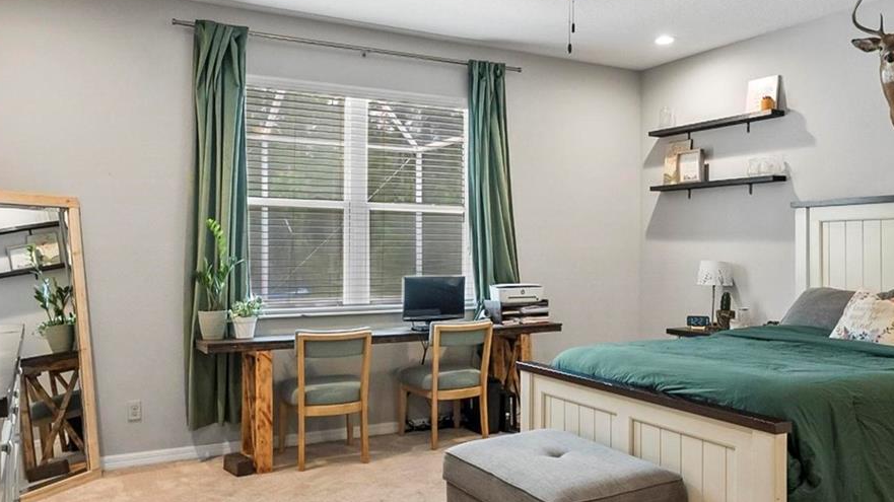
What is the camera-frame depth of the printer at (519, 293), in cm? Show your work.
Edge pixels: (489, 295), (544, 291)
Physical span across the view ≈ 40.9 cm
Span in the image = √((544 - 489)² + (295 - 291)²) = 55 px
Focal length ≈ 720 px
Depth = focal length · physical span / span in the image = 720 · 40.9 / 55 = 535.4 cm
